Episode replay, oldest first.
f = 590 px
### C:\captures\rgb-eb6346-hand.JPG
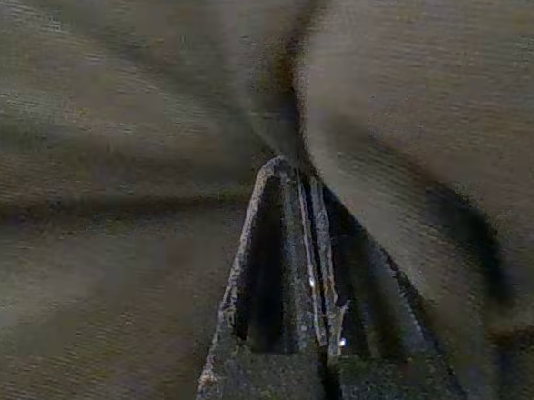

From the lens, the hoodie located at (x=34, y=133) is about 0.119m away.
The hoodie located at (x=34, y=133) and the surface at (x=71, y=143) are 0.008m apart.
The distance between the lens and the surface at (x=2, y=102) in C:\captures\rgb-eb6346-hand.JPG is 0.115m.
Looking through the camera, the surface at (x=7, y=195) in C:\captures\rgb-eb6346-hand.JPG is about 0.128m away.
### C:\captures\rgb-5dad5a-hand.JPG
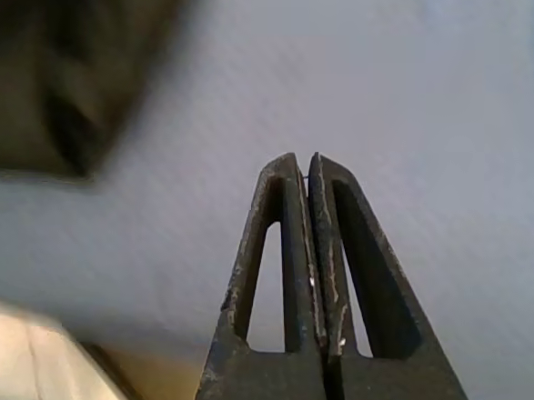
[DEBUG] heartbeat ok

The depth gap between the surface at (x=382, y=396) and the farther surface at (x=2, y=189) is 0.207m.
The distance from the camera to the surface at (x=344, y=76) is 0.293m.
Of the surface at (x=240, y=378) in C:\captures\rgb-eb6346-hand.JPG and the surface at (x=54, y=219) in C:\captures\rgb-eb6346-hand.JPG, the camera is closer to the surface at (x=240, y=378) in C:\captures\rgb-eb6346-hand.JPG.
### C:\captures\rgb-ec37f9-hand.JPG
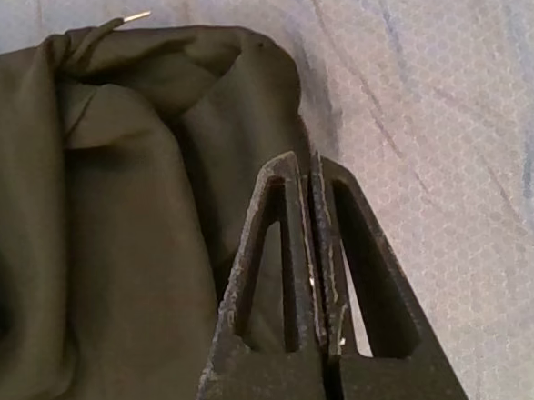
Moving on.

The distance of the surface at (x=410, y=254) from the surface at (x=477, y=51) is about 0.128m.
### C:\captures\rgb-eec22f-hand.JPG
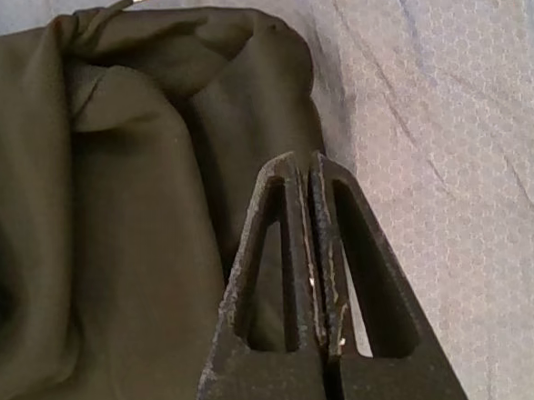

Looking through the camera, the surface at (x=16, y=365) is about 0.359m away.
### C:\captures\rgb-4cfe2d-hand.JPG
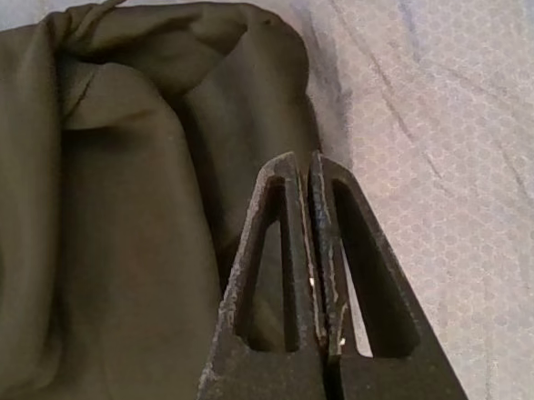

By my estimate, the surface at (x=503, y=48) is 0.333m from the camera.
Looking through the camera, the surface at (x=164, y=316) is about 0.354m away.
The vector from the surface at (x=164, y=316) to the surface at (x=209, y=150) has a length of 0.105m.
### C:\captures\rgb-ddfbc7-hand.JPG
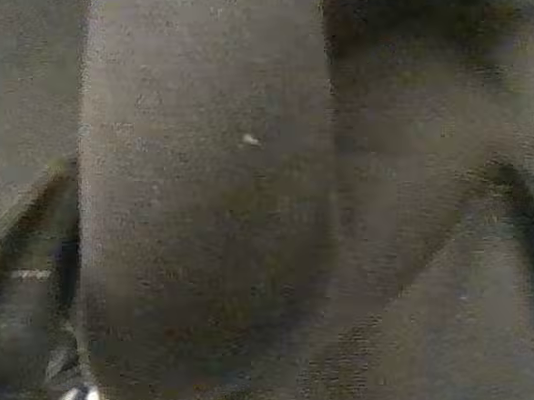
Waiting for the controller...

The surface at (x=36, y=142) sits 0.150m from the camera.
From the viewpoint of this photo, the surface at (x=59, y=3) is 0.138m away.
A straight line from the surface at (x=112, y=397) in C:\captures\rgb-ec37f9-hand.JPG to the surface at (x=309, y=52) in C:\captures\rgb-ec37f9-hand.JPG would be 0.256m long.
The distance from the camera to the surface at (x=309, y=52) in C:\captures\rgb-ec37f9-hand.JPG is 0.381m.
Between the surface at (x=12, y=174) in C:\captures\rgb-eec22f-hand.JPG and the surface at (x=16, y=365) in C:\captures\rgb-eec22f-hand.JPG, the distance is 0.120m.
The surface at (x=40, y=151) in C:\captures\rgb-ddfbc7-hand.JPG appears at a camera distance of 0.150m.
